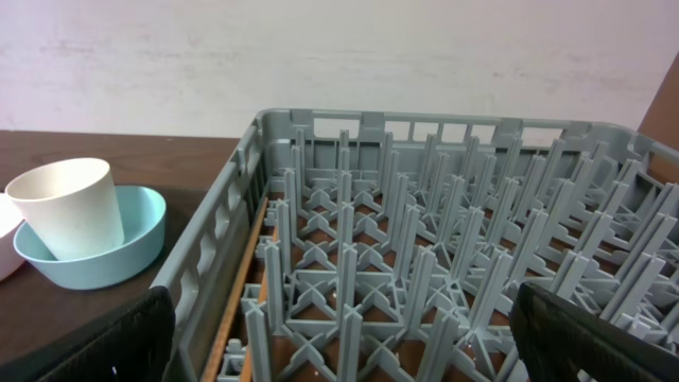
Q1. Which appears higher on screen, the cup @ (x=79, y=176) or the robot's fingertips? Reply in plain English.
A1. In the image, the cup @ (x=79, y=176) appears higher than the robot's fingertips.

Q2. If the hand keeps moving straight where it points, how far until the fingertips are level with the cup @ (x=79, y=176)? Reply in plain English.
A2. About 22 cm, forward only.

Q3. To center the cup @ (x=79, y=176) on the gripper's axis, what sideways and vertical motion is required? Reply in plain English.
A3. The gripper should go 24 cm left and 5 cm down.

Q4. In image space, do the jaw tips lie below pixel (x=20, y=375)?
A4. No.

